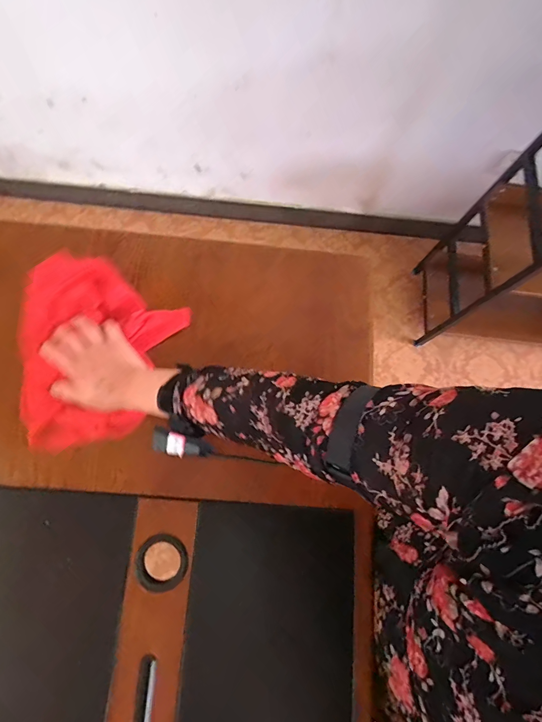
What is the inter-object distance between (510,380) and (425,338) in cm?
42.7

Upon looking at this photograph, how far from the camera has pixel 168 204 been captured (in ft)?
4.993

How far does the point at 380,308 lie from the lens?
4.947 feet

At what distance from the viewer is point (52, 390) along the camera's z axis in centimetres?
49.6

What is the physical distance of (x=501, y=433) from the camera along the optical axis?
7.76 inches

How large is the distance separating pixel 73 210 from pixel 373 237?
1207 mm

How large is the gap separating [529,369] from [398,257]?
715 millimetres

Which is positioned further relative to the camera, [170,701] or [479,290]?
[479,290]

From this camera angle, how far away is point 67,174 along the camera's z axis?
132.8cm

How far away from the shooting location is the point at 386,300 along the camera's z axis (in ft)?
4.919

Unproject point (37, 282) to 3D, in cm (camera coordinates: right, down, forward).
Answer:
(-32.5, -11.0, 52.2)

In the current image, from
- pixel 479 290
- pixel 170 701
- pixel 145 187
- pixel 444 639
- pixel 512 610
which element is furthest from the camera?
pixel 145 187

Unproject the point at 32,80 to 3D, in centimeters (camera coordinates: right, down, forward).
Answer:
(-66.9, -78.5, 105.2)

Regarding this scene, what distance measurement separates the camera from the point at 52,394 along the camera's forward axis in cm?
49.5

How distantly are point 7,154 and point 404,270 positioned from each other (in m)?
1.560

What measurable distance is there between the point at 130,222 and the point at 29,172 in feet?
1.188

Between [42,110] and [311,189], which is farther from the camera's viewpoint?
[311,189]

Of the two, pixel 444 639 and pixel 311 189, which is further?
pixel 311 189

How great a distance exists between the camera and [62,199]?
146.9 centimetres

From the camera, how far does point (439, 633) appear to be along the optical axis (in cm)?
24.6

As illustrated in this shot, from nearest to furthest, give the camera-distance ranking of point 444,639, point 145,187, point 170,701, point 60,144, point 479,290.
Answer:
point 444,639
point 170,701
point 479,290
point 60,144
point 145,187

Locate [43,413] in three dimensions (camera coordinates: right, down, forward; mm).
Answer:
(-298, 68, 490)

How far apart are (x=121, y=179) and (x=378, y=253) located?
105.6 centimetres
